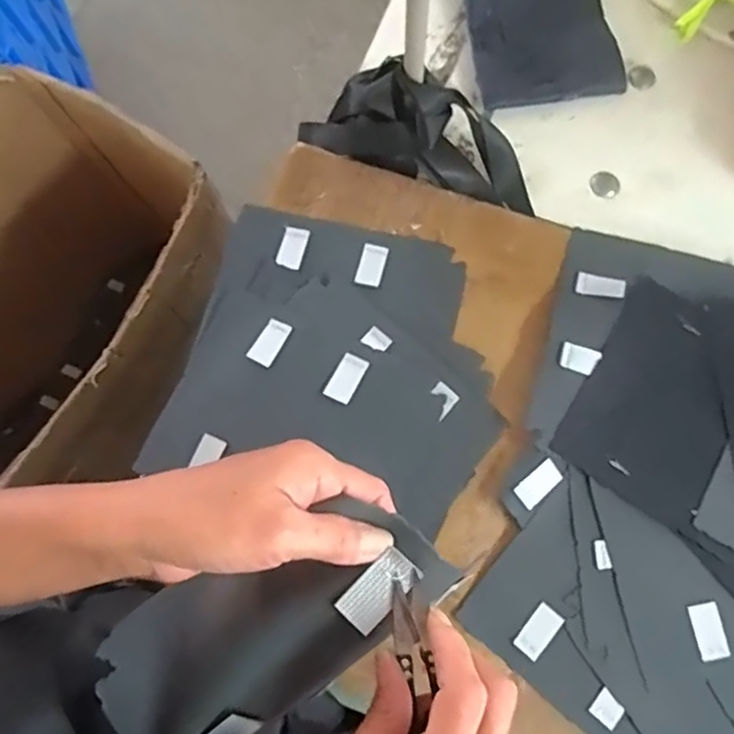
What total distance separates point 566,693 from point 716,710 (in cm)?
10.4

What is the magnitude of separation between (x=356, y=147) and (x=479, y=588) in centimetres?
37.3

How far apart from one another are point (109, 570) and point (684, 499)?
39.0cm

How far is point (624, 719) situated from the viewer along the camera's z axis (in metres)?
0.435

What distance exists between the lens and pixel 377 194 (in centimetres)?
55.3

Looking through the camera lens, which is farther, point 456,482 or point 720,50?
point 720,50

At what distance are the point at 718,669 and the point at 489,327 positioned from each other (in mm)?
300

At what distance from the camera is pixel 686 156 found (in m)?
0.556

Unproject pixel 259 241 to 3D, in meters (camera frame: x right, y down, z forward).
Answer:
(-0.090, -0.106, 0.549)

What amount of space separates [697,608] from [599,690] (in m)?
0.092

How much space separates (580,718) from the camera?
1.449ft

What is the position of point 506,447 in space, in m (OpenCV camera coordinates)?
(0.109, 0.062, 0.488)

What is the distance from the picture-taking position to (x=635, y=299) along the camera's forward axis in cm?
50.2

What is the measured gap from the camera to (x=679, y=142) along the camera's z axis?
560 mm

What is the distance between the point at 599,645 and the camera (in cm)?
44.6

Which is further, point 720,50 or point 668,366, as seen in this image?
point 720,50

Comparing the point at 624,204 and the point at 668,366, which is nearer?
the point at 668,366

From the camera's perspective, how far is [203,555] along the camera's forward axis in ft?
0.815

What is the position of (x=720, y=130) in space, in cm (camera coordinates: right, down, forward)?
(32.2, -21.5, 56.4)

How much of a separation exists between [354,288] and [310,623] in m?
0.298

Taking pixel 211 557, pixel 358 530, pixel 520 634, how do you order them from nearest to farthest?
pixel 211 557, pixel 358 530, pixel 520 634

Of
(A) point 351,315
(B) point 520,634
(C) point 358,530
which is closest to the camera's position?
(C) point 358,530

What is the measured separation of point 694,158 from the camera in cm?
55.6
